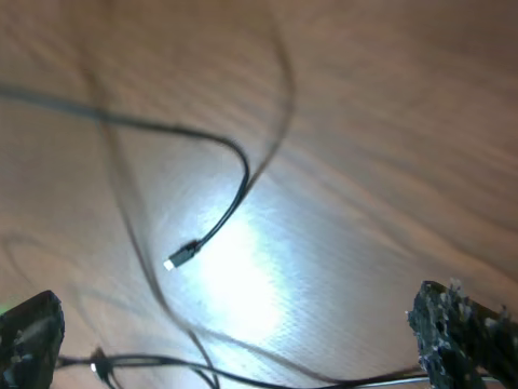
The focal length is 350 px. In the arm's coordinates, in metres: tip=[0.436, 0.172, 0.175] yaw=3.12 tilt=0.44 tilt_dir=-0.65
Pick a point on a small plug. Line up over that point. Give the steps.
Small plug: at (189, 250)
Where the gripper would land: (315, 199)
Gap right in the image ≈ -0.109 m
Gap up in the image ≈ -0.055 m
Image right, in the arm's axes = (cos(yaw), sin(yaw)) = (cos(3.12), sin(3.12)) = (-1.000, 0.022)
Image up, in the arm's axes = (-sin(yaw), cos(yaw)) = (-0.022, -1.000)
Move = gap right × image right + gap up × image up = -0.109 × (-1.000, 0.022) + (-0.055) × (-0.022, -1.000) = (0.110, 0.053) m
Target = tip + move = (0.436, 0.172) + (0.110, 0.053) = (0.546, 0.225) m
Distance to move = √(0.110² + 0.053²) = 0.122 m
Already lined up (within 0.02 m)? 0.122 ≥ 0.02, so no
